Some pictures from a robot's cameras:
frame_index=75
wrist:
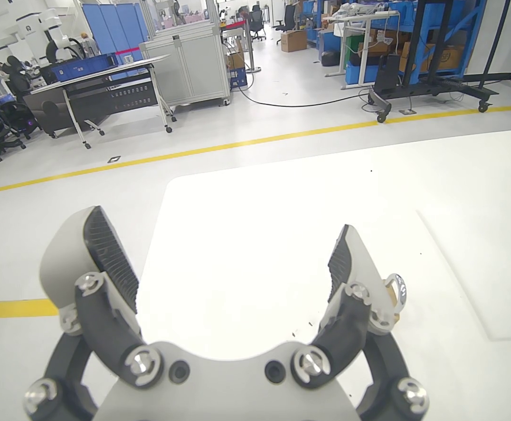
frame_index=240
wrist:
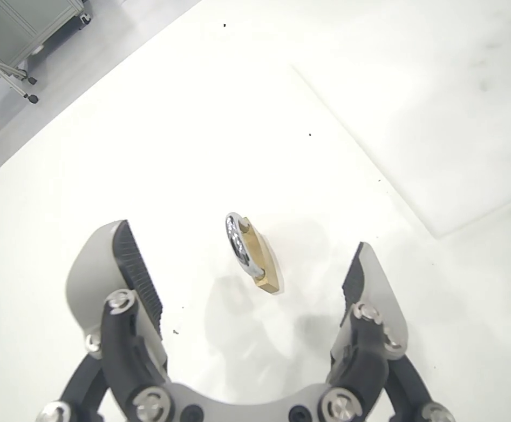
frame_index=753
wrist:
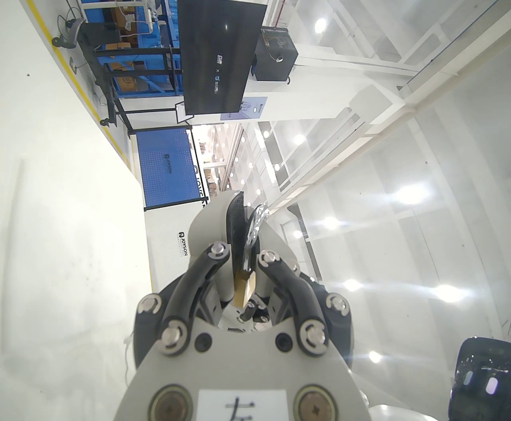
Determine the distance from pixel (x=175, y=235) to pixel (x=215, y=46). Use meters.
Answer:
2.7 meters
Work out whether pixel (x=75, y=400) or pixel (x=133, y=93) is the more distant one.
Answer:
Pixel (x=133, y=93)
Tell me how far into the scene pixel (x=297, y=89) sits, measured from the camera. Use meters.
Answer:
3.4 meters
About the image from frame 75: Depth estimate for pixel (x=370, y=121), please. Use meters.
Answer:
2.2 meters
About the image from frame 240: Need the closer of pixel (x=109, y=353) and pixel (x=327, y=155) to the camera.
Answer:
Pixel (x=109, y=353)
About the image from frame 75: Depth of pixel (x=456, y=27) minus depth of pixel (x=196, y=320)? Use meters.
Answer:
1.9 meters
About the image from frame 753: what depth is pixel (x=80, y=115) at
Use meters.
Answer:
0.3 meters
